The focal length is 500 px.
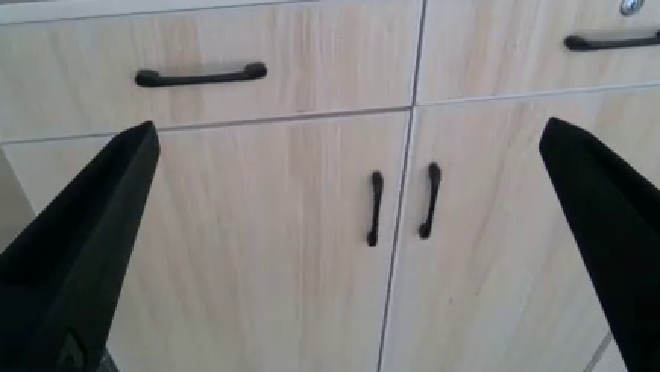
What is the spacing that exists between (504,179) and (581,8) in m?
0.209

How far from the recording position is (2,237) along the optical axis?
1.060 metres

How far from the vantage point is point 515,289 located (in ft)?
2.481

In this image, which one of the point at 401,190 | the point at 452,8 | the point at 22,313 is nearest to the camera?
the point at 22,313

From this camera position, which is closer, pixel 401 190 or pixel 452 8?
pixel 452 8

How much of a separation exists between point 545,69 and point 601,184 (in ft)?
1.360

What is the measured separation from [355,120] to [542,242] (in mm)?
360

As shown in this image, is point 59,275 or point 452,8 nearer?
point 59,275

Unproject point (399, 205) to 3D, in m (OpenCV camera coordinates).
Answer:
(0.079, 0.022, 0.566)

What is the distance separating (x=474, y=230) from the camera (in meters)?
0.629

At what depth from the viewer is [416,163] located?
1.710 feet

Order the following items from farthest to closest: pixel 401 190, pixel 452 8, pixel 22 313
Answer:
pixel 401 190, pixel 452 8, pixel 22 313

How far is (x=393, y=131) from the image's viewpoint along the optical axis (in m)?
0.488

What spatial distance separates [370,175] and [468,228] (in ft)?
0.562

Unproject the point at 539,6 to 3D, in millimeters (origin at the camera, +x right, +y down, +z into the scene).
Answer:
(178, -152, 415)

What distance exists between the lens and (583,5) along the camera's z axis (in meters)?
0.426

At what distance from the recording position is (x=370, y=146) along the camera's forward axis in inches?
19.67

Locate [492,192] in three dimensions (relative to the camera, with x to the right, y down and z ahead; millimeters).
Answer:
(190, 7, 584)

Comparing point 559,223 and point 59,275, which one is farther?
point 559,223

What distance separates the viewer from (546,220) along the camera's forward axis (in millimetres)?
647

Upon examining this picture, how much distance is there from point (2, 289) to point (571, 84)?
0.523 meters

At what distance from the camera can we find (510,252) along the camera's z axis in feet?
2.237

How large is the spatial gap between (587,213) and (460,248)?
568 mm
